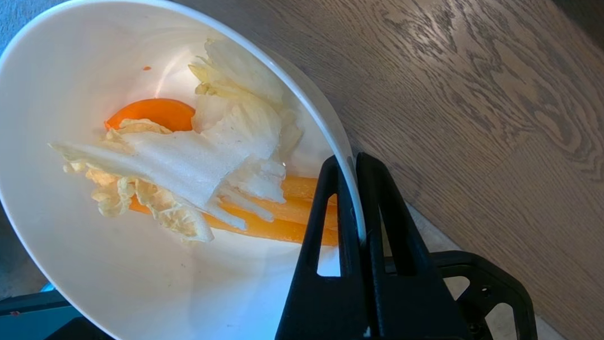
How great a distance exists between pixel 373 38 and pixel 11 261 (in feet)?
3.630

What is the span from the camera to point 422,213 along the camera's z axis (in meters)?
0.751

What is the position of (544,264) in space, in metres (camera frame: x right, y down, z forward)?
(0.527, 0.205, 0.736)

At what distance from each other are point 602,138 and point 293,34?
612 mm

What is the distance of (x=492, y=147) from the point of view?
2.230ft

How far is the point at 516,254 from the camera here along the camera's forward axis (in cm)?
74.1

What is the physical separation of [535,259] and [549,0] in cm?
51.3

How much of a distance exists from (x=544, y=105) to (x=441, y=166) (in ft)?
0.706

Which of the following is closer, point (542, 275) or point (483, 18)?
point (483, 18)

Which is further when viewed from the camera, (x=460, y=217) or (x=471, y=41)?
(x=460, y=217)

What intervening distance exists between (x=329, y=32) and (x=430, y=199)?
0.391 metres

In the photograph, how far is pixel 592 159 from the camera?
0.649 m

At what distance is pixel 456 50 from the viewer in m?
0.636

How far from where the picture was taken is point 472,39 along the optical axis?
62.5 centimetres

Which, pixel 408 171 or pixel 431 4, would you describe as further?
pixel 408 171

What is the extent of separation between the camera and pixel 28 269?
1.011 meters

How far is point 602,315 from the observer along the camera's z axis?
74.5 cm

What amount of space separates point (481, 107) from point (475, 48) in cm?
10.8

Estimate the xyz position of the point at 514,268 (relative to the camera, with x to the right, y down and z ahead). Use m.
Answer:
(0.459, 0.212, 0.741)

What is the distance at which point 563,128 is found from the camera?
0.641 metres

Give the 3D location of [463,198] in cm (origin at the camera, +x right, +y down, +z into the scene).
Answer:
(33.7, 6.0, 72.5)
